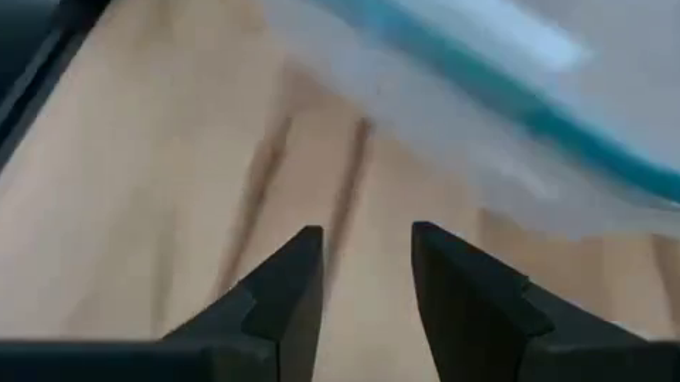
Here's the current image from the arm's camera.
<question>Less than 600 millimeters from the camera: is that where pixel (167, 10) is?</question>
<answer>yes</answer>
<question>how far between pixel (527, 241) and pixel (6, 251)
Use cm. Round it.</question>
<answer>18</answer>
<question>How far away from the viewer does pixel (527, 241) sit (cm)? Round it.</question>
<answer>16</answer>
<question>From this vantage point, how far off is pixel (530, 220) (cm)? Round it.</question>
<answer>17</answer>
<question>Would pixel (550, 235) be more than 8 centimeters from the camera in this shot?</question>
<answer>yes</answer>
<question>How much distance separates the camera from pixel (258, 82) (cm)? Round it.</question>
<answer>20</answer>
